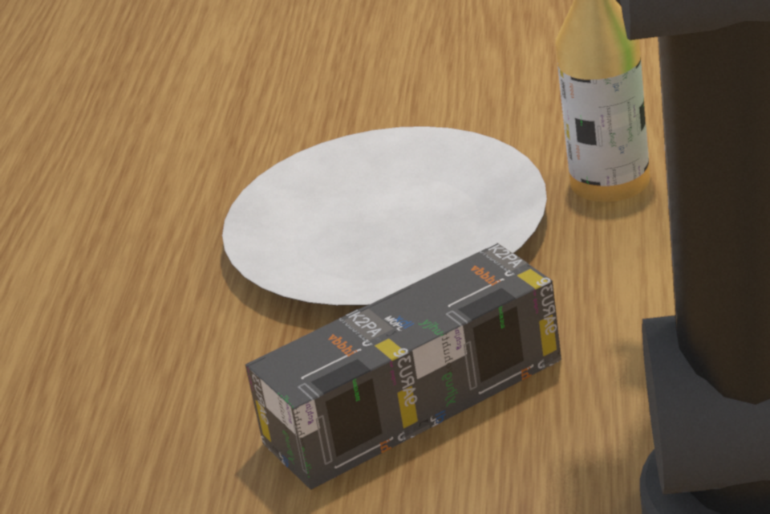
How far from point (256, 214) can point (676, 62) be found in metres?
0.651

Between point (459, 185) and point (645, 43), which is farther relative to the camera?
point (645, 43)

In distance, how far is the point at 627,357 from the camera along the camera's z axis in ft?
4.563

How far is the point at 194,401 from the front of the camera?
1420 mm

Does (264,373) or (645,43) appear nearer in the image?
(264,373)

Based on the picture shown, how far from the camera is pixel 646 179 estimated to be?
157.3 centimetres

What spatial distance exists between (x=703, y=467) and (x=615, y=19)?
1.517 feet

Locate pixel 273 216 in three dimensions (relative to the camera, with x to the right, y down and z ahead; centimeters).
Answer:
(-9.1, -3.3, 159.8)

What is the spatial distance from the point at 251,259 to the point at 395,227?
0.121m

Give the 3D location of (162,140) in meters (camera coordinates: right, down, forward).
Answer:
(-0.199, -0.104, 1.754)

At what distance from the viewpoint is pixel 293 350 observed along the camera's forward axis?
133.4 centimetres

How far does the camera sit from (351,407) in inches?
51.46

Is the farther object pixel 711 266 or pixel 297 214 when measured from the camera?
pixel 297 214

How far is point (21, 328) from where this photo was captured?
1533 millimetres

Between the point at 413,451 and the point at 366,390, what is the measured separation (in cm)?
6.1

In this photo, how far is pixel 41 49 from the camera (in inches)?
76.54

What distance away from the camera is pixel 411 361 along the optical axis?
1319 mm

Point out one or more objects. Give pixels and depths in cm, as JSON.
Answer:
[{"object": "plate", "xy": [380, 212], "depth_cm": 159.2}]
